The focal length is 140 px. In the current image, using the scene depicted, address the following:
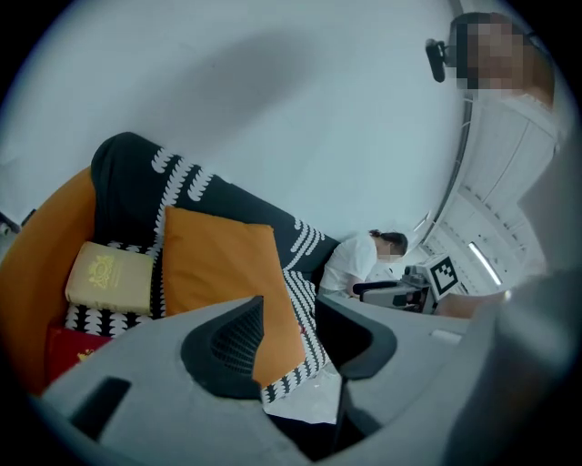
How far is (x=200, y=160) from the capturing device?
360mm

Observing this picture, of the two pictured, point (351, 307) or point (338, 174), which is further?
point (338, 174)

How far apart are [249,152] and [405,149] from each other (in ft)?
3.187

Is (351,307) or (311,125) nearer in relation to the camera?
(351,307)

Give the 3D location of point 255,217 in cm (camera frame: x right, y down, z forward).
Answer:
(-14.1, -5.5, 53.0)

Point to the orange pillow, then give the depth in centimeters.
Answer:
[223,265], 32.5 centimeters

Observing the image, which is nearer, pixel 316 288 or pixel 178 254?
pixel 178 254

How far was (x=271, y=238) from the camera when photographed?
0.522 m

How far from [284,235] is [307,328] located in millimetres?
467

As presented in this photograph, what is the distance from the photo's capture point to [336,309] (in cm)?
8.3

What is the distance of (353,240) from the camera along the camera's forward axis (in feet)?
2.994

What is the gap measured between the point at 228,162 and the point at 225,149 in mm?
43

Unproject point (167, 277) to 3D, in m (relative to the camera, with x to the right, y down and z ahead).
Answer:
(-0.273, 0.103, 0.237)

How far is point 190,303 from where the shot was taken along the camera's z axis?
0.230m

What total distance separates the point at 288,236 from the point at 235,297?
1.372 feet

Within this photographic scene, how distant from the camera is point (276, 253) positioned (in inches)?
19.79

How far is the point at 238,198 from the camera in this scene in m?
0.472

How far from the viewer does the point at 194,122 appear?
0.280 m
